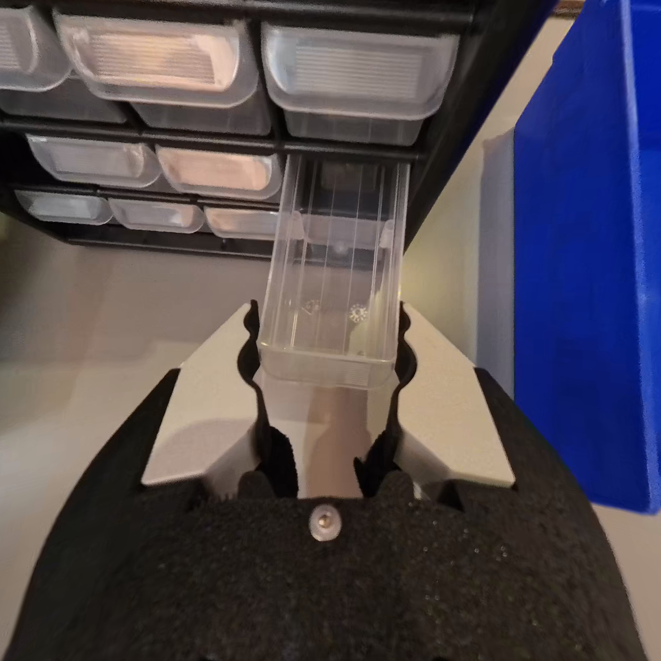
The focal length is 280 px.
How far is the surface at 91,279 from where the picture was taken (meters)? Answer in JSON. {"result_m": 0.227}
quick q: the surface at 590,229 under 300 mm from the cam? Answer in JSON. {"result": true}
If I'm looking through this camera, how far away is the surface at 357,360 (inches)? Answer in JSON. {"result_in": 4.1}
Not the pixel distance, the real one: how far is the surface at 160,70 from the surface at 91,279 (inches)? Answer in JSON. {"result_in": 8.1}
